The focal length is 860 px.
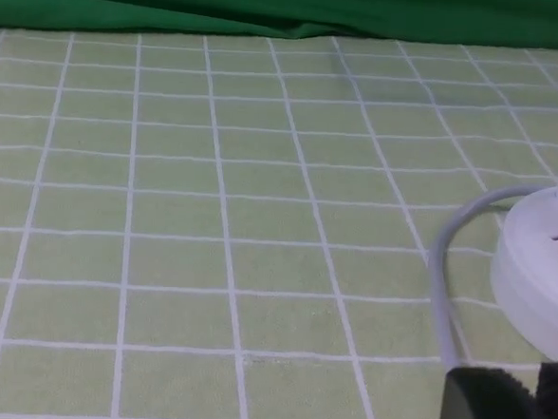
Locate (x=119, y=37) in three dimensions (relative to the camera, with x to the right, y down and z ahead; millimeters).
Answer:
(-116, -125, 615)

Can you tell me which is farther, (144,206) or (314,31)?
(314,31)

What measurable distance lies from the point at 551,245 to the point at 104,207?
20.8cm

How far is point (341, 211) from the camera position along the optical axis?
448mm

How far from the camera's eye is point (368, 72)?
1.986 ft

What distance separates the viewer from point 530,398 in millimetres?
108

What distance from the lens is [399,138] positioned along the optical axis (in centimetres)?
52.7

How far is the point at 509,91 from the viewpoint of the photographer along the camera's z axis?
1.971 ft

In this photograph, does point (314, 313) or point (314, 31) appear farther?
point (314, 31)

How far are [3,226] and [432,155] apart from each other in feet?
0.821

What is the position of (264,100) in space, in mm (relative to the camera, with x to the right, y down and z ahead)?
(-10, -70, 553)

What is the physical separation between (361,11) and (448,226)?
265mm

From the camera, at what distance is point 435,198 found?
47.1 centimetres

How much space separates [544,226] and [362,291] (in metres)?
0.087

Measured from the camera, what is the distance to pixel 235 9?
2.128 ft

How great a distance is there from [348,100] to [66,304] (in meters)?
0.272

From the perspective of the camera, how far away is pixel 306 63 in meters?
0.611

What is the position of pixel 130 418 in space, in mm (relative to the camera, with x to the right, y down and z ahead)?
(-54, 76, 307)

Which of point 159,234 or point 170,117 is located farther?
point 170,117

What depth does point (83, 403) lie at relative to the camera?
310 millimetres

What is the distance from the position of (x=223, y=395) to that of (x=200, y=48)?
0.346 m

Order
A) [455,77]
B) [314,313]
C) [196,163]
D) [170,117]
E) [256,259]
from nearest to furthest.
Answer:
[314,313], [256,259], [196,163], [170,117], [455,77]

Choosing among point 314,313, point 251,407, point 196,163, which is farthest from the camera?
point 196,163
